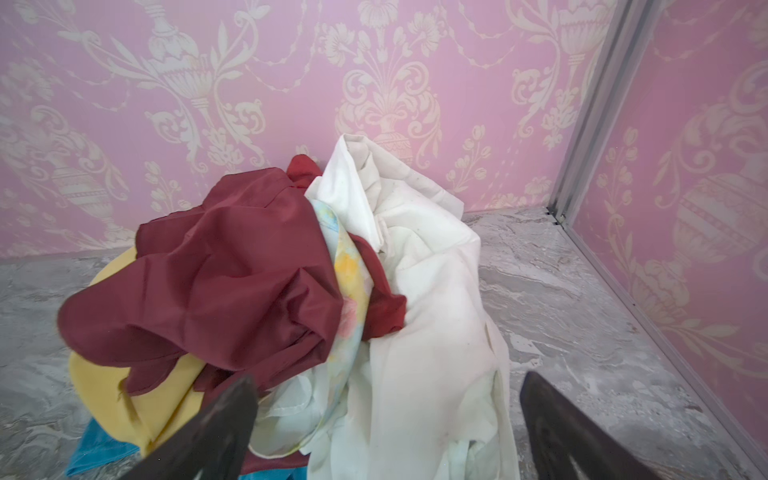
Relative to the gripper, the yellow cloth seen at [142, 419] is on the left.
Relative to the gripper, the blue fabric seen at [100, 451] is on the left.
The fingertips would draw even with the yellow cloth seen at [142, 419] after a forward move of 8 cm.
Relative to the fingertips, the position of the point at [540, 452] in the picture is lower.
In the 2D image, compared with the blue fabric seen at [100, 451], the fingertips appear higher.
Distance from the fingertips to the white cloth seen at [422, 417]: 10 cm.
